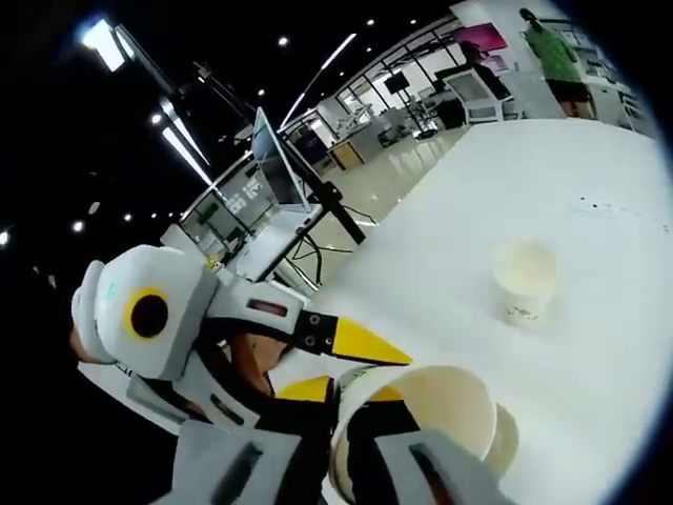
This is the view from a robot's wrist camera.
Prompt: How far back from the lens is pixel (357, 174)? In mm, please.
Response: 4089

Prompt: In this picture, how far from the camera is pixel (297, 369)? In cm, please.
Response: 37.9

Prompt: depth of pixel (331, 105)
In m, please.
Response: 4.813

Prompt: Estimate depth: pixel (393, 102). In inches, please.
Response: 159.5

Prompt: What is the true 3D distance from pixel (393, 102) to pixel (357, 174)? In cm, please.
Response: 229.5

